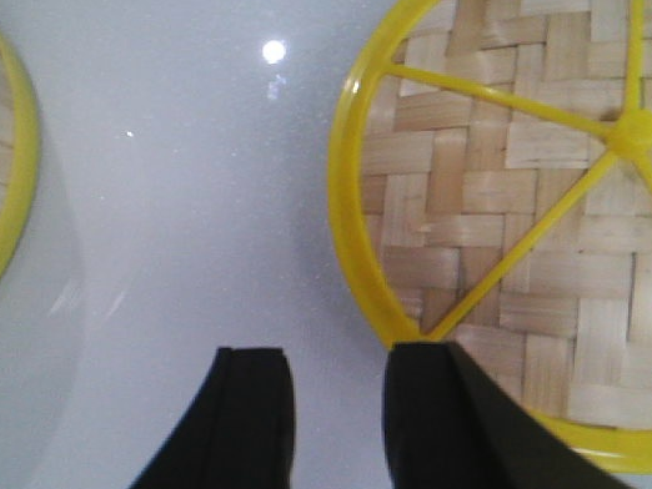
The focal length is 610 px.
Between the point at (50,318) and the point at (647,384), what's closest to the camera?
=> The point at (647,384).
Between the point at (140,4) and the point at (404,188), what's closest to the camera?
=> The point at (404,188).
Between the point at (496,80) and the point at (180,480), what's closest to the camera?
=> The point at (180,480).
